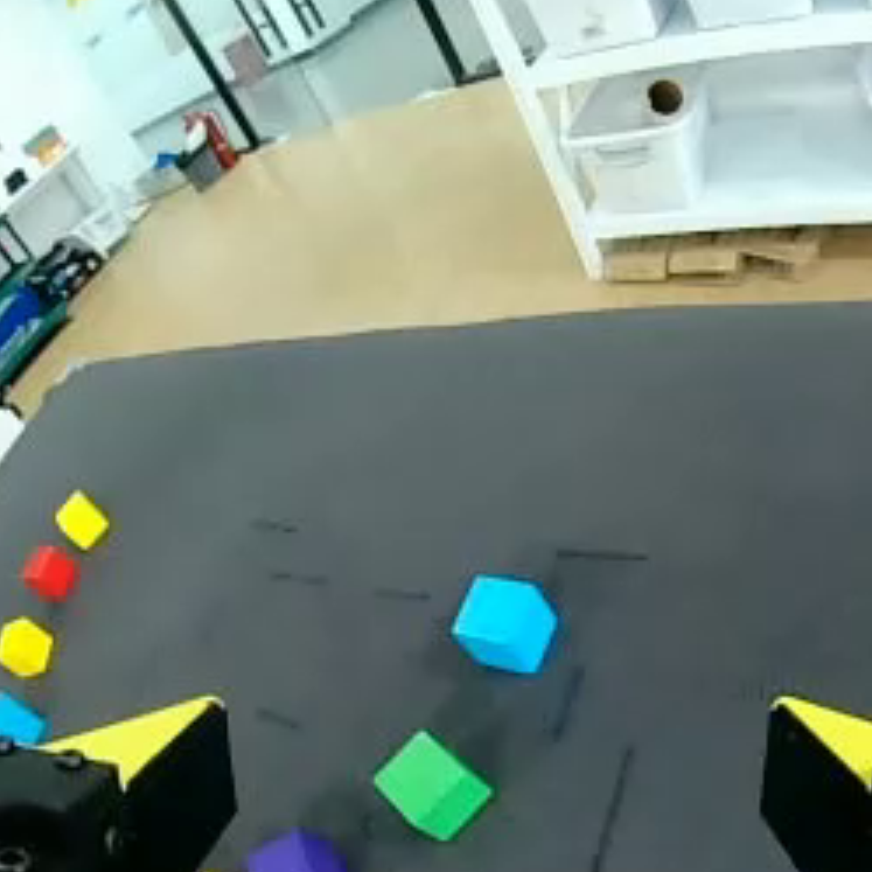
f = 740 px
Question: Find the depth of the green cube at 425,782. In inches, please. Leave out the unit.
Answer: 10.4

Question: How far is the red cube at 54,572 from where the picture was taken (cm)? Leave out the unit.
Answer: 48.6

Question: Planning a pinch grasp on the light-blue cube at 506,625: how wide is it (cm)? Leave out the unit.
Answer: 3.9

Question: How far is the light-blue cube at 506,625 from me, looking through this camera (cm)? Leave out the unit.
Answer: 30.2

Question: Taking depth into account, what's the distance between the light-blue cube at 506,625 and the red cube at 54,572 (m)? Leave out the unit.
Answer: 0.401

